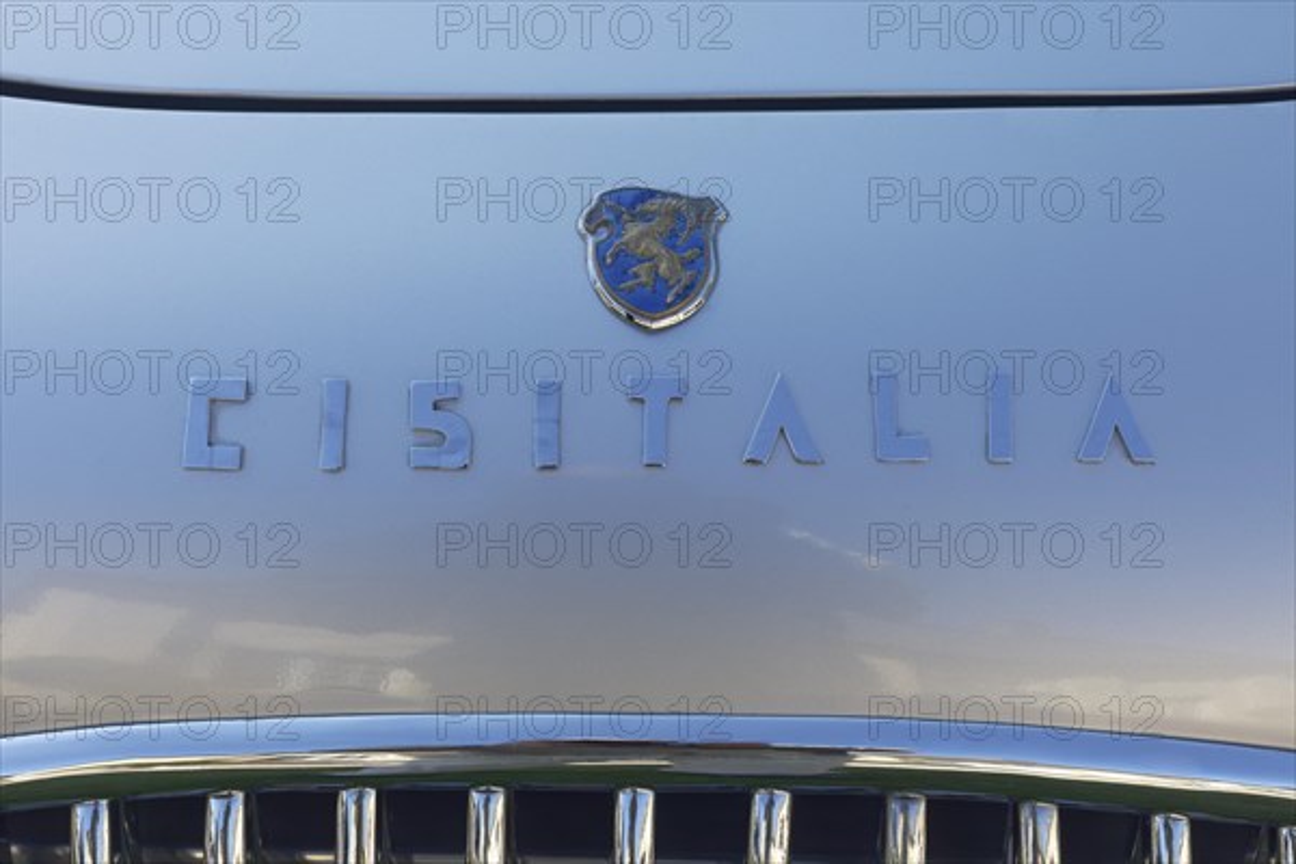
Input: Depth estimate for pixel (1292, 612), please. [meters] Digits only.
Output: 0.870
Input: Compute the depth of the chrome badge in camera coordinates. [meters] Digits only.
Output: 0.889
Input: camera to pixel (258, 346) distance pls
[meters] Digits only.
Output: 0.883
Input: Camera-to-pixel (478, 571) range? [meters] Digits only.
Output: 0.881
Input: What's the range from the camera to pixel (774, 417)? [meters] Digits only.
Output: 0.879
